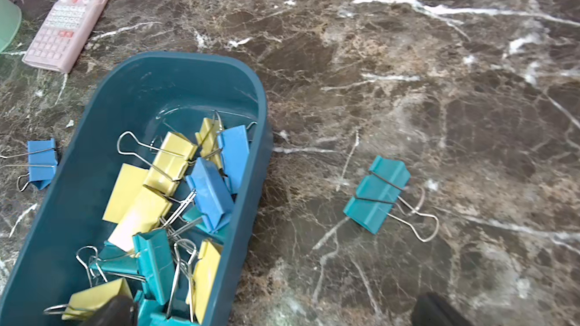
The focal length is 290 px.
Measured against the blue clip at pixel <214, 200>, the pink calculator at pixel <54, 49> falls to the left in the image.
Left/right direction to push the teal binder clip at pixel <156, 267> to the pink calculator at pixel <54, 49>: left.
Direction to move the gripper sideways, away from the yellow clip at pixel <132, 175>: right.
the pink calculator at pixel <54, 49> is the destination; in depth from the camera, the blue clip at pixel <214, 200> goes farther
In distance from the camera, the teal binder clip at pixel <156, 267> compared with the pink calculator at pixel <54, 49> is closer.
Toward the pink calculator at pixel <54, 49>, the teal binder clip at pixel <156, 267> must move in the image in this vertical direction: up.
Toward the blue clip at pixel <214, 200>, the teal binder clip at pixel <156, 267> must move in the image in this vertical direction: up.
